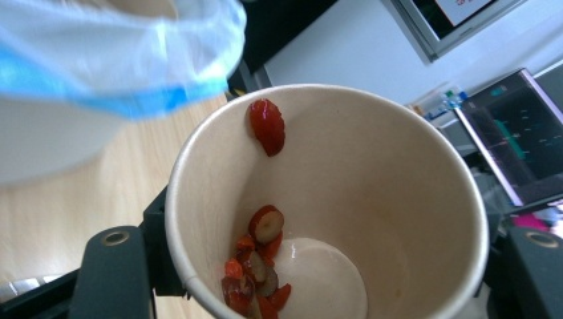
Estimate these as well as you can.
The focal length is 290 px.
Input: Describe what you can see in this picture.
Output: A gripper holds a white cup with some reddish pieces of food inside, near a bin with a blue and white plastic liner and a screen in the background.
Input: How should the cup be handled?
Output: Grip it gently to avoid crushing it
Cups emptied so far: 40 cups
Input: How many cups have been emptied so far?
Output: So far, 40 cups have been emptied.
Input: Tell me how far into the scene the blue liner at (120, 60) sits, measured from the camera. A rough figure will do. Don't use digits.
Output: one hundred sixty-eight millimetres
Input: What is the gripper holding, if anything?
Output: A white paper cup
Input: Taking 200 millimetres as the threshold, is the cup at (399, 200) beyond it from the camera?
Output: no
